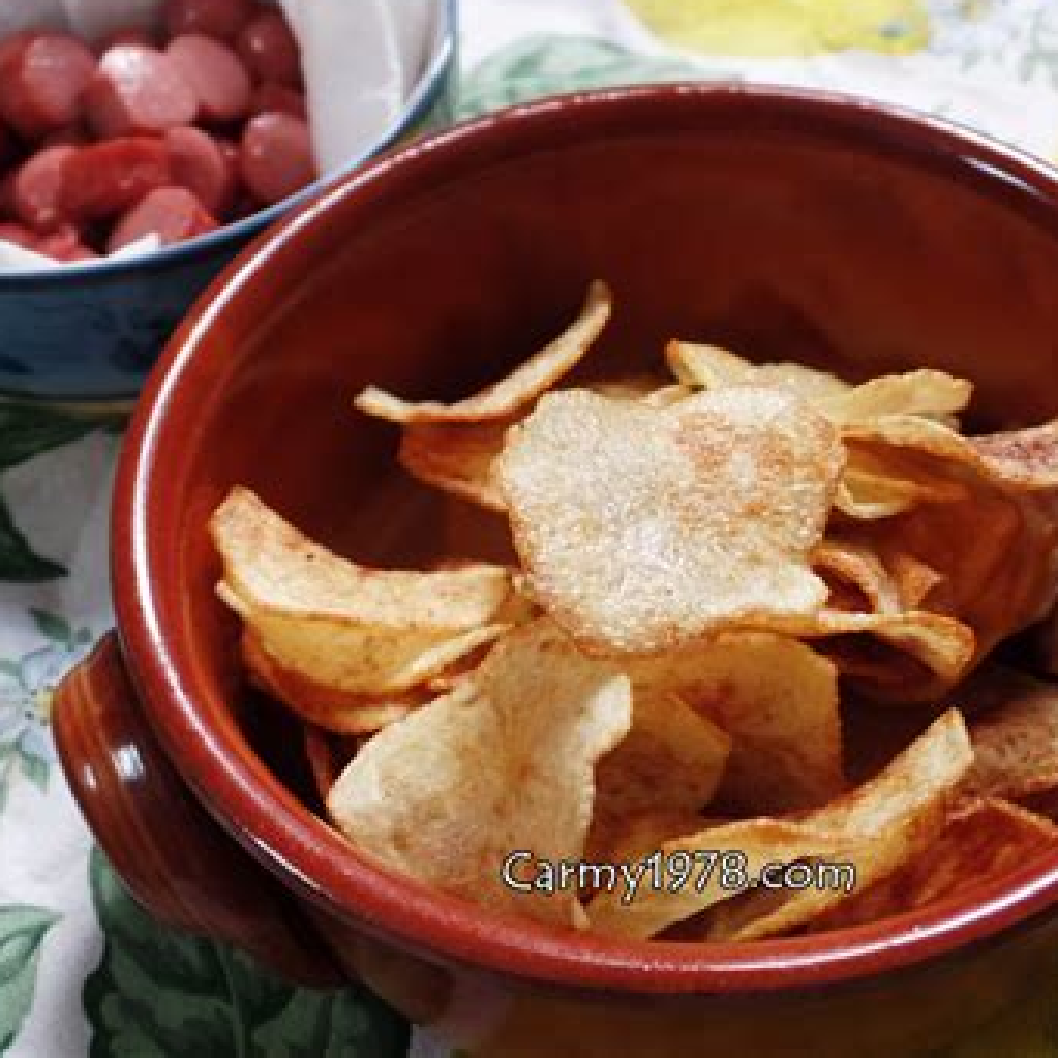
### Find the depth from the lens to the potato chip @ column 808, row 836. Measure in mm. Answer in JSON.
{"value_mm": 392}

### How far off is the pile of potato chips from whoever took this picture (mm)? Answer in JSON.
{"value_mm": 414}

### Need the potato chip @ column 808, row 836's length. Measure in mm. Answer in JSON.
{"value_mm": 63}

